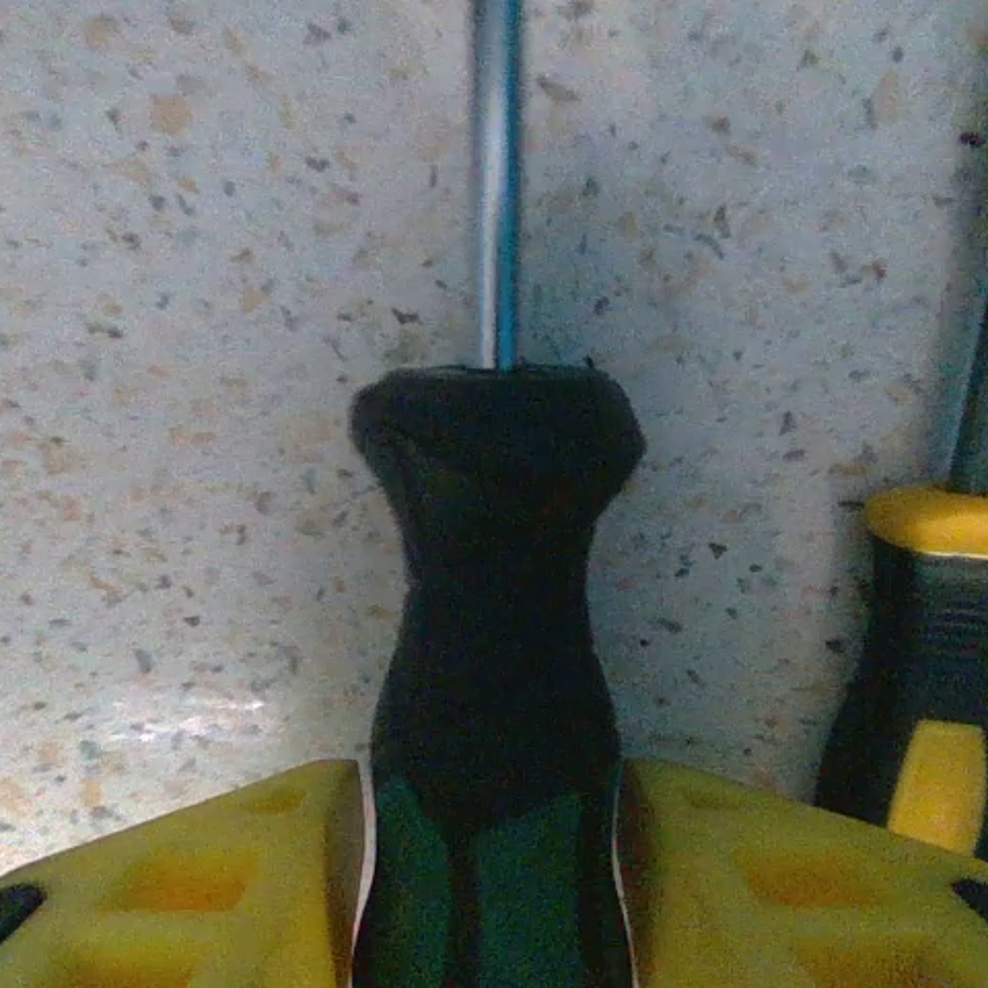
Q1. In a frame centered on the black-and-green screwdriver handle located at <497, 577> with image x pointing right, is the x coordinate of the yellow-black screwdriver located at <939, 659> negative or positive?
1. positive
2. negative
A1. 1

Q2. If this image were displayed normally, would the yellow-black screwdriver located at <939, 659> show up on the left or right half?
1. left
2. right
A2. 2

